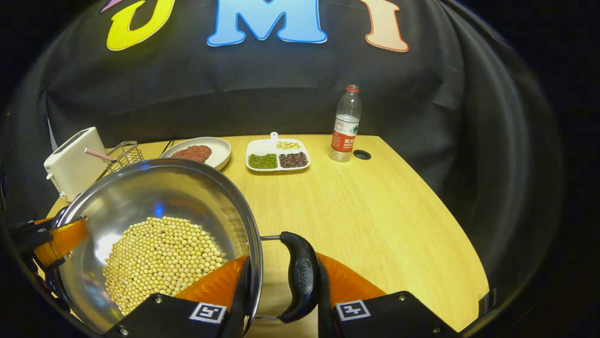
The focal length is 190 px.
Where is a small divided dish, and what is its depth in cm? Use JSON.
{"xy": [263, 146], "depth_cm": 53.1}
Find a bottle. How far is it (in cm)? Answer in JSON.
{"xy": [350, 106], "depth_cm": 40.2}
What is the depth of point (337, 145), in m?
0.47
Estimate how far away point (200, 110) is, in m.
0.55
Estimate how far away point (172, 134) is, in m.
0.60
